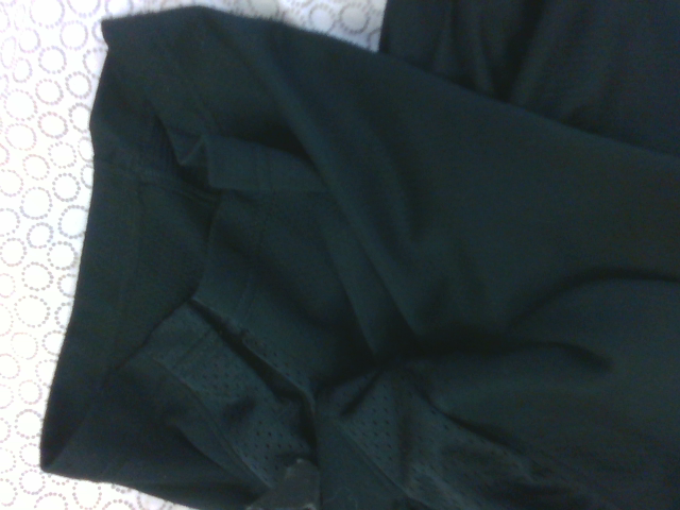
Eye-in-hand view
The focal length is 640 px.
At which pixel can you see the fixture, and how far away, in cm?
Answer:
The camera can't see the fixture from here.
